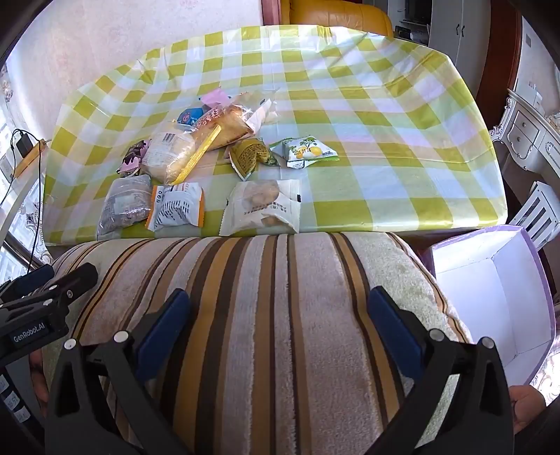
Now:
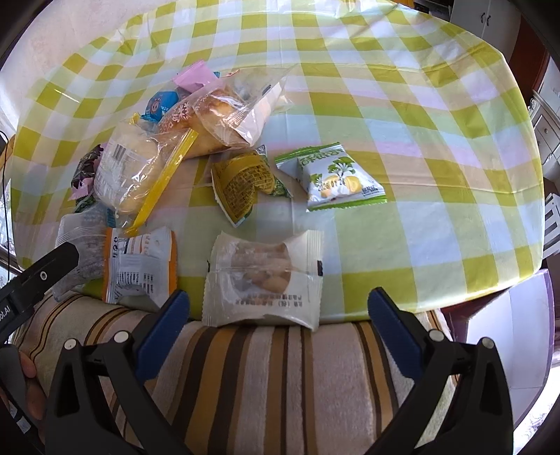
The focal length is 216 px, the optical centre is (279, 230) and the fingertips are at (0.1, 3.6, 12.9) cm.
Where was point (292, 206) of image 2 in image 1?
[280, 171]
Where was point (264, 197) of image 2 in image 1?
[263, 166]
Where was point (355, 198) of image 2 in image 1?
[318, 158]
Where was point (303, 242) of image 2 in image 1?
[288, 183]
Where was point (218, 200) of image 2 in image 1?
[234, 166]
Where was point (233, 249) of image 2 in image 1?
[244, 187]
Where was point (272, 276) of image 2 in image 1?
[267, 197]
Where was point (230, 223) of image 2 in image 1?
[241, 179]
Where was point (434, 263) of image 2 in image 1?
[383, 198]
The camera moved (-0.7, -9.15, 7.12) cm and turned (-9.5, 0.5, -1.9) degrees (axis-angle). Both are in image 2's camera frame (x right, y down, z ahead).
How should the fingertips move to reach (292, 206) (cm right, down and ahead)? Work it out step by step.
In image 1: (280, 171)
Lens distortion: small
Corrected for the turn = (280, 171) rotated by (9.5, -0.5, 1.9) degrees = (281, 130)
Parallax in y = 130 - 206 = -76 px
Pixels from centre = 130 - 230 = -100 px
Depth = (focal length * move down - pixels from centre * move ahead) / parallax = (216 * (-9.15) - (-100) * 7.12) / (-76) = (-1976.4 - (-712)) / (-76) = -1264.4 / (-76) = 16.6 cm
Right of the camera = (x - centre x) * depth / focal length = (292 - 279) * 16.6 / 216 = 1.0 cm
Down from the camera = (y - centre y) * depth / focal length = (206 - 230) * 16.6 / 216 = -1.8 cm
Offset = (right, down, depth) - fingertips = (1.0, -1.8, 16.6) - (0.1, 3.6, 12.9) = (0.9, -5.4, 3.7) cm
Would the fingertips close on that exact spot? no
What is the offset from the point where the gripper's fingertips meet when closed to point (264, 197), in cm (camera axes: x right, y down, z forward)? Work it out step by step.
In image 1: (263, 166)
Lens distortion: small
Corrected for the turn = (263, 166) rotated by (9.5, -0.5, 1.9) degrees = (263, 124)
Parallax in y = 124 - 197 = -73 px
Pixels from centre = 124 - 230 = -106 px
Depth = (focal length * move down - pixels from centre * move ahead) / parallax = (216 * (-9.15) - (-106) * 7.12) / (-73) = (-1976.4 - (-754.72)) / (-73) = -1221.68 / (-73) = 16.7 cm
Right of the camera = (x - centre x) * depth / focal length = (264 - 279) * 16.7 / 216 = -1.2 cm
Down from the camera = (y - centre y) * depth / focal length = (197 - 230) * 16.7 / 216 = -2.6 cm
Offset = (right, down, depth) - fingertips = (-1.2, -2.6, 16.7) - (0.1, 3.6, 12.9) = (-1.3, -6.2, 3.8) cm
Would the fingertips close on that exact spot? no
